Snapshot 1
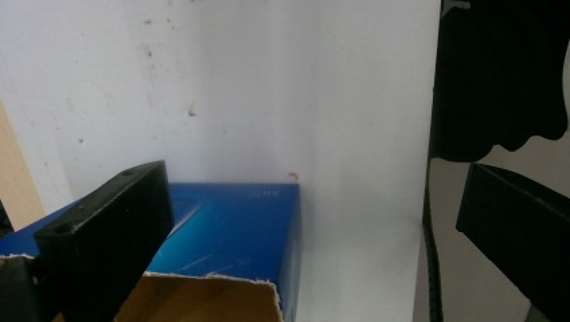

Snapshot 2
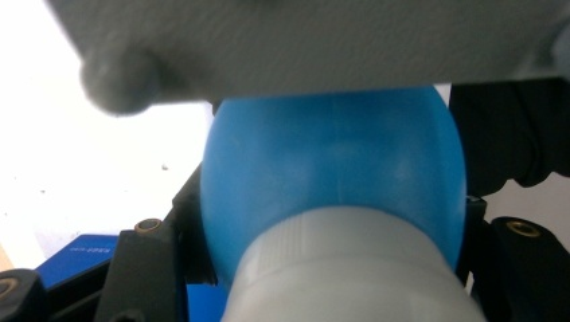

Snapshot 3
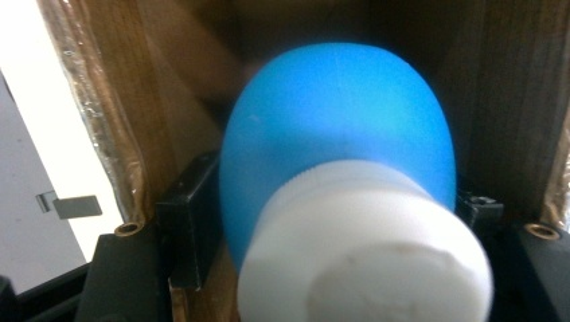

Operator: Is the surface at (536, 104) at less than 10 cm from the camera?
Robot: Yep.
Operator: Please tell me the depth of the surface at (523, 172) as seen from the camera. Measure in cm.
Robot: Approximately 6 cm.
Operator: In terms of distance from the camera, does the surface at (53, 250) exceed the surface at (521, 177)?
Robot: Yep.
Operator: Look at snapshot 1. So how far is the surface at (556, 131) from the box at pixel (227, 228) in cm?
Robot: Approximately 44 cm.
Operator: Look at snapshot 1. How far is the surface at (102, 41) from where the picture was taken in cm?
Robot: Approximately 32 cm.
